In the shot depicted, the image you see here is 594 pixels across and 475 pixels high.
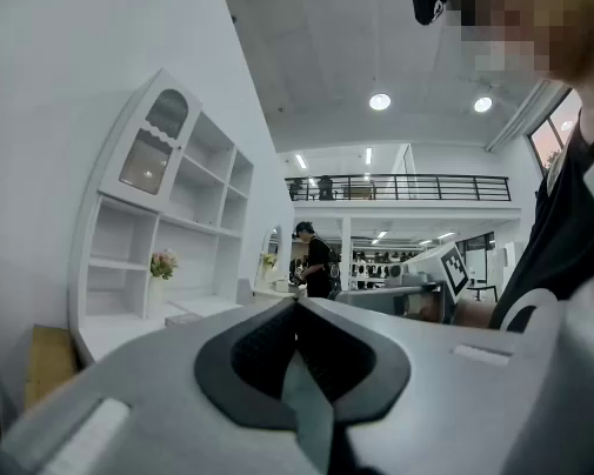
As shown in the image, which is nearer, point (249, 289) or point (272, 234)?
point (249, 289)

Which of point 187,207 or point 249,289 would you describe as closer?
point 187,207

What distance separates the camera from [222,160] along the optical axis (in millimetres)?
1165

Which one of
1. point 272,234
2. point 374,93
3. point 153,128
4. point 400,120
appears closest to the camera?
point 153,128

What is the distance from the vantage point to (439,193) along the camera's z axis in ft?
15.126

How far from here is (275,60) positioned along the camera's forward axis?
3452mm

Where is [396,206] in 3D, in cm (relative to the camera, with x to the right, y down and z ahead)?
(292.7, -85.5, 473.4)

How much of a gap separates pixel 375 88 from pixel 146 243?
20.371 feet

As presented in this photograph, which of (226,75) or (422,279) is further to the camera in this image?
(226,75)

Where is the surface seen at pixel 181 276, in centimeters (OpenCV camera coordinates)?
(-78.9, 29.0, 110.4)

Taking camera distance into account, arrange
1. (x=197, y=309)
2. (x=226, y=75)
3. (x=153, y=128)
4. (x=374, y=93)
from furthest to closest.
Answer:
(x=374, y=93) → (x=226, y=75) → (x=197, y=309) → (x=153, y=128)

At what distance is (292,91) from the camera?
4.396 metres

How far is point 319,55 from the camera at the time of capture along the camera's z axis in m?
3.214

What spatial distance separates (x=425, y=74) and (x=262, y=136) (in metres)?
5.182

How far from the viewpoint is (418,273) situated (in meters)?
0.210

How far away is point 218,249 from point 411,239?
6495 mm

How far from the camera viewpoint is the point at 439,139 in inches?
177.45

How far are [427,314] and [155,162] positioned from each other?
98.9 centimetres

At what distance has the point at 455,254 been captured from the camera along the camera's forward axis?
7.75 inches

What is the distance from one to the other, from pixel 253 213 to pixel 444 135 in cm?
681.9

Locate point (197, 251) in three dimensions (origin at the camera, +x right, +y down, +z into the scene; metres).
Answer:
(-0.741, 0.115, 1.229)

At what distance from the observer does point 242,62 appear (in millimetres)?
1416

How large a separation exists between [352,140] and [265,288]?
17.734 ft
